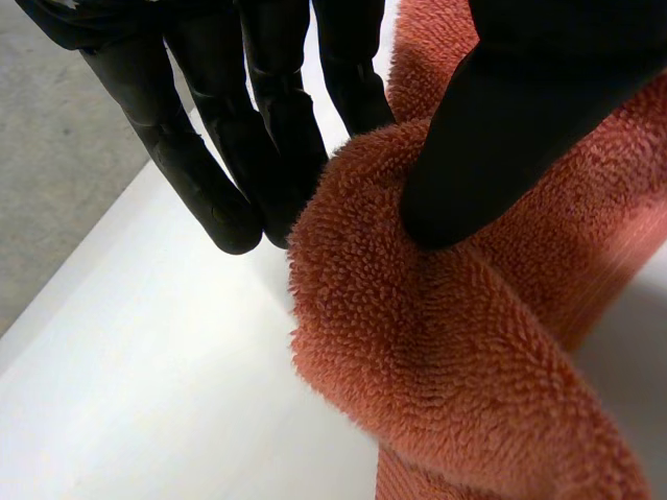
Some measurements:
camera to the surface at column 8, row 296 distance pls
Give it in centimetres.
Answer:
56 centimetres
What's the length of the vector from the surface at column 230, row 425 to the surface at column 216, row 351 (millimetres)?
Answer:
48 millimetres
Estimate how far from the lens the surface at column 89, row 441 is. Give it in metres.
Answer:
0.25 metres
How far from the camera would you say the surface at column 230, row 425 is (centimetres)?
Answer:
18 centimetres
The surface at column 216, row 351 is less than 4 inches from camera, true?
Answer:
No
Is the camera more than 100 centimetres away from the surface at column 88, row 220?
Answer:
No
